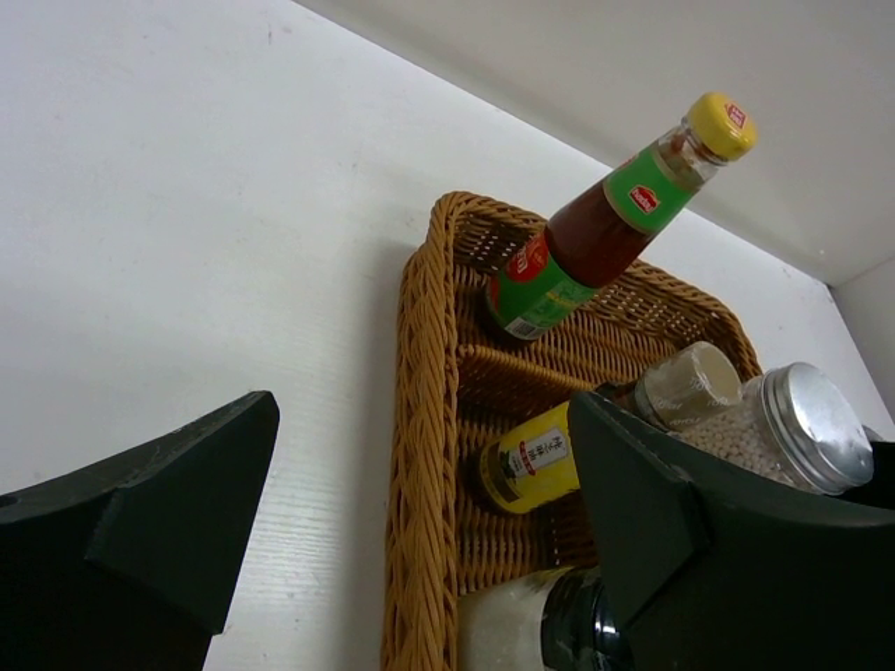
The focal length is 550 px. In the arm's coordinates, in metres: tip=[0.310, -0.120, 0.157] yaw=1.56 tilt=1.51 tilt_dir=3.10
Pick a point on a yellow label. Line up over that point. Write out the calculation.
Yellow label: at (526, 469)
Going straight down, the gripper lands at: (270, 537)
Gap right in the picture ≈ 0.104 m
Gap up in the picture ≈ 0.033 m
Picture right, in the arm's axes = (cos(yaw), sin(yaw)) = (cos(1.56), sin(1.56)) = (0.011, 1.000)
Picture up, in the arm's axes = (-sin(yaw), cos(yaw)) = (-1.000, 0.011)
Move = gap right × picture right + gap up × picture up = 0.104 × (0.011, 1.000) + 0.033 × (-1.000, 0.011) = (-0.032, 0.104) m
Goal = tip + move = (0.310, -0.120) + (-0.032, 0.104) = (0.278, -0.016) m
Distance to move = √((-0.032)² + 0.104²) = 0.109 m
Lined up before the move (within 0.02 m)? 0.109 ≥ 0.02, so no
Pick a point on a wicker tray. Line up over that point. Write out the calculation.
Wicker tray: at (483, 551)
Going straight down, the gripper lands at: (270, 537)
Gap right in the picture ≈ 0.113 m
Gap up in the picture ≈ 0.007 m, ignoring height (the point only appears below the landing spot because of the viewpoint)
Picture right, in the arm's axes = (cos(yaw), sin(yaw)) = (cos(1.56), sin(1.56)) = (0.011, 1.000)
Picture up, in the arm's axes = (-sin(yaw), cos(yaw)) = (-1.000, 0.011)
Move = gap right × picture right + gap up × picture up = 0.113 × (0.011, 1.000) + 0.007 × (-1.000, 0.011) = (-0.006, 0.113) m
Goal = tip + move = (0.310, -0.120) + (-0.006, 0.113) = (0.304, -0.007) m
Distance to move = √((-0.006)² + 0.113²) = 0.113 m
Lined up before the move (within 0.02 m)? 0.113 ≥ 0.02, so no
